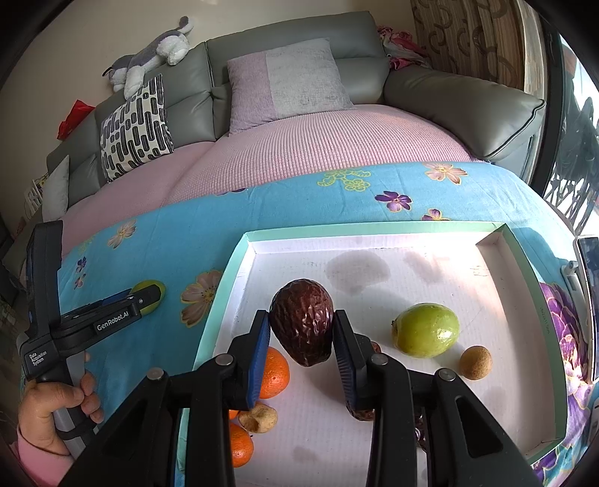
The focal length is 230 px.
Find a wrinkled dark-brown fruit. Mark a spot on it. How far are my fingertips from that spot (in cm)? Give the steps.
Where the fingertips would meet: at (300, 321), depth ~ 12.9 cm
Wrinkled dark-brown fruit: at (300, 317), depth ~ 10.5 cm
Ahead = object depth - fingertip depth = 10.5 - 12.9 = -2.4 cm
Right of the fingertips ~ 0.0 cm
Down from the fingertips ~ -0.9 cm
Straight-line distance = sqrt(ahead**2 + right**2 + down**2) = sqrt((-2.4)**2 + 0.0**2 + (-0.9)**2) = 2.6 cm
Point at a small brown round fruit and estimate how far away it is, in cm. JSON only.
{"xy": [475, 360], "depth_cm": 11.2}
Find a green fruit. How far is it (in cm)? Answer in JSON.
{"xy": [427, 328], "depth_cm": 12.5}
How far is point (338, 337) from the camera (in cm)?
9.7
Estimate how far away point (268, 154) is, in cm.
44.1
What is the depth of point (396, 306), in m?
0.177
